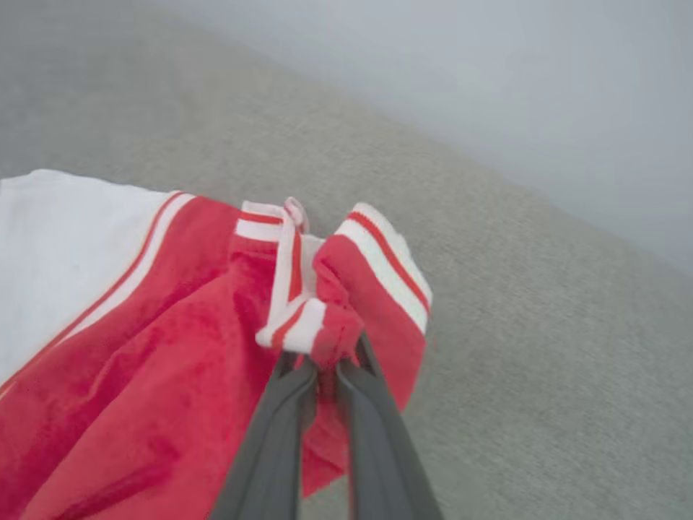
Which is farther away in this picture, pixel (x=31, y=249) or pixel (x=197, y=81)?
Answer: Pixel (x=197, y=81)
Verify: pixel (x=344, y=66) has smaller depth from the camera than pixel (x=688, y=123).
Answer: No
Compute the depth of pixel (x=588, y=137) in camera coordinates.
Answer: ~33.6 centimetres
